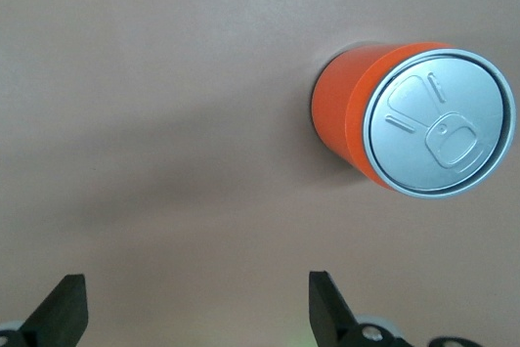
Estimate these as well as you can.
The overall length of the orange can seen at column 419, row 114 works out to 248 mm.
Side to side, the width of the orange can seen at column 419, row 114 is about 162 mm.
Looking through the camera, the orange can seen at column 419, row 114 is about 405 mm away.
